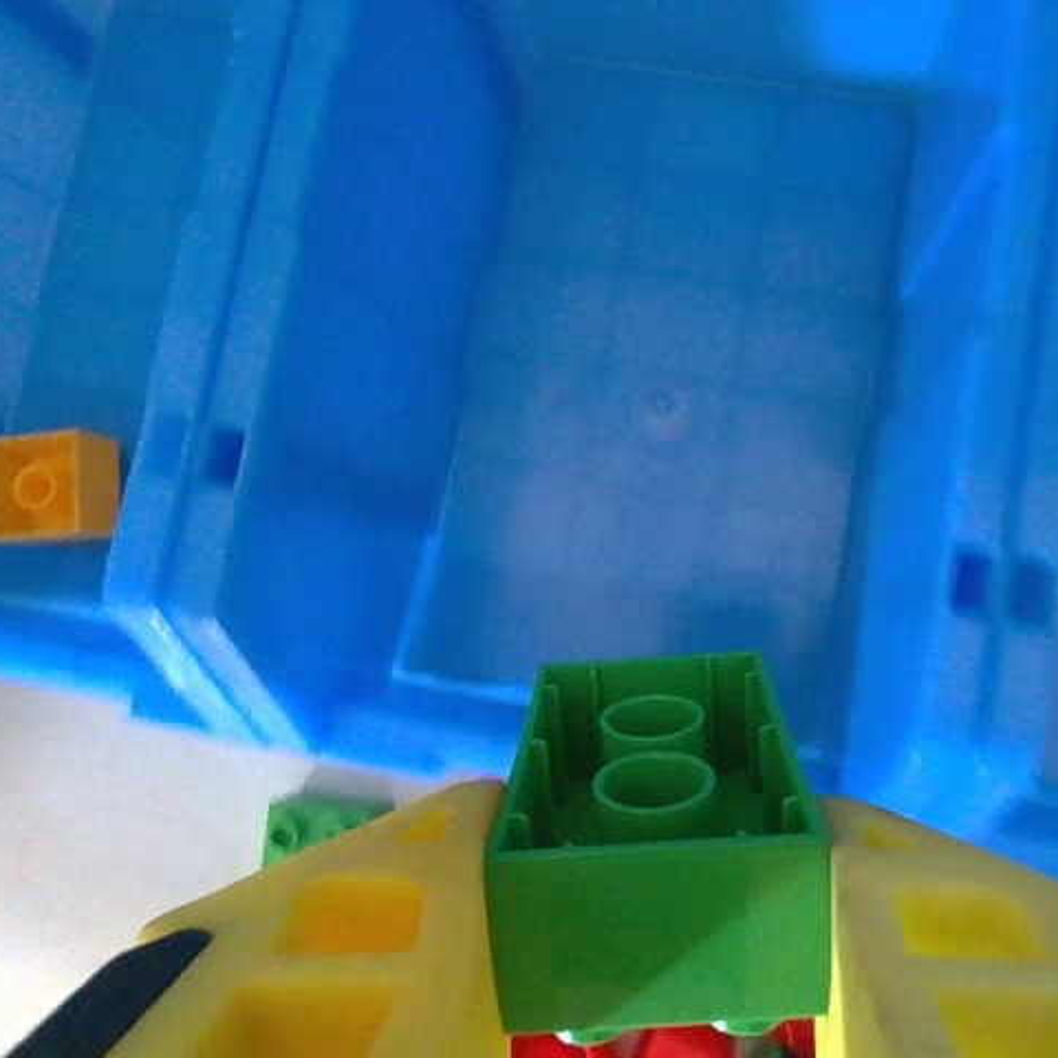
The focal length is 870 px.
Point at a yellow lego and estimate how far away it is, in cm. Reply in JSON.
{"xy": [47, 483], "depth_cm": 26.1}
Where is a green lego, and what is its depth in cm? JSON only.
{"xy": [660, 847], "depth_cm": 7.6}
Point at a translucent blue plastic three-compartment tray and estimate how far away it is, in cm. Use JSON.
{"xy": [560, 285], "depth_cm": 27.6}
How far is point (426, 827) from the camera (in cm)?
8.1
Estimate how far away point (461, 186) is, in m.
0.259
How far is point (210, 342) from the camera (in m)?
0.167
